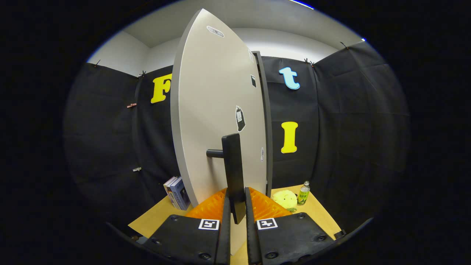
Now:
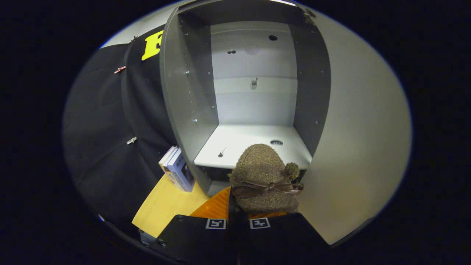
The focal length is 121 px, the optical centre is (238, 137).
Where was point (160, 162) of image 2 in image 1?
[164, 184]
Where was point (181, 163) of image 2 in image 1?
[181, 187]
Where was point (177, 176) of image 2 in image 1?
[176, 195]
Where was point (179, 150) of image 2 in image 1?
[179, 178]
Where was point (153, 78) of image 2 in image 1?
[161, 121]
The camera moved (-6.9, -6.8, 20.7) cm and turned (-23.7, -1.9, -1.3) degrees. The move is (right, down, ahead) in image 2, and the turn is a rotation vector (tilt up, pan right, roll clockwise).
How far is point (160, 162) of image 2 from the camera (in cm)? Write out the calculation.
Match in image 1: (164, 184)
Lens distortion: too large to triangulate
Depth by eye ~ 44.3 cm
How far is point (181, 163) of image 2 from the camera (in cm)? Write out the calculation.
Match in image 1: (181, 187)
Lens distortion: too large to triangulate
Depth by eye ~ 50.1 cm
